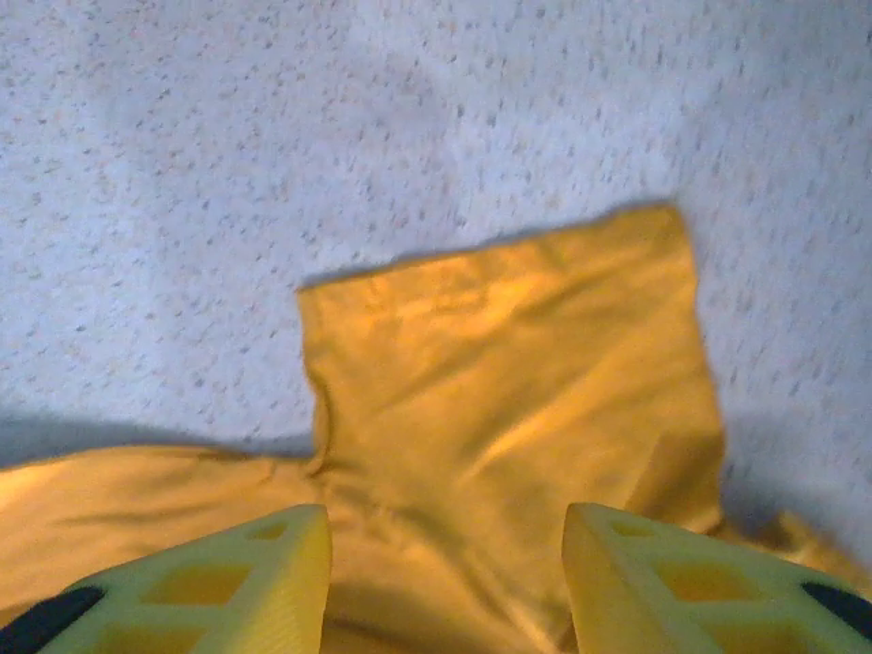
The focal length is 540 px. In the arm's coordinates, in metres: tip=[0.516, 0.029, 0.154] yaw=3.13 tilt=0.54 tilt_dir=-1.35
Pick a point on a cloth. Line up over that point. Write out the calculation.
Cloth: at (500, 384)
Spot straight below the gripper: (489, 433)
Error right in the picture ≈ 0.005 m
Error up in the picture ≈ 0.020 m
Picture right, in the arm's axes = (cos(yaw), sin(yaw)) = (cos(3.13), sin(3.13)) = (-1.000, 0.012)
Picture up, in the arm's axes = (-sin(yaw), cos(yaw)) = (-0.012, -1.000)
Move = error right * picture right + error up * picture up = 0.005 * (-1.000, 0.012) + 0.020 * (-0.012, -1.000) = (-0.005, -0.020) m
Target = tip + move = (0.516, 0.029) + (-0.005, -0.020) = (0.511, 0.009) m
Length of the move = sqrt((-0.005)^2 + (-0.020)^2) = 0.021 m
Already lined up (within 0.02 m)? 0.021 >= 0.02, so no
